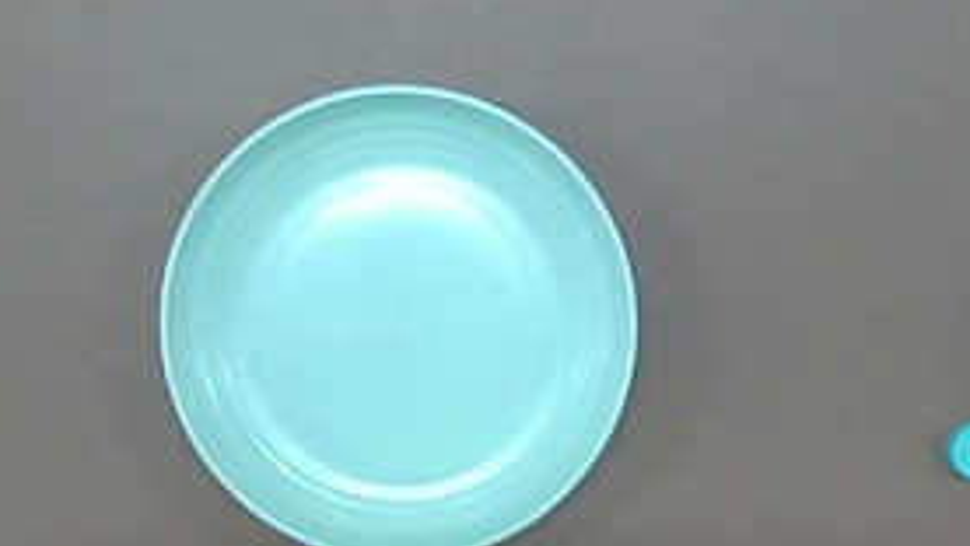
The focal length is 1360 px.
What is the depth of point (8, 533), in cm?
60.2
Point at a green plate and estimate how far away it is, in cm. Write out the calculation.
Position in the image: (400, 309)
Edges: (162, 325), (635, 325)
Size in pixels = 635 − 162 = 473 px
Real size ≈ 19.6 cm
Distance from the camera = focal length × real size ÷ size in pixels = 1360 × 19.6 ÷ 473 = 56.4 cm
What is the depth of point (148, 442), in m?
0.597
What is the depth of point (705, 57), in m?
0.572
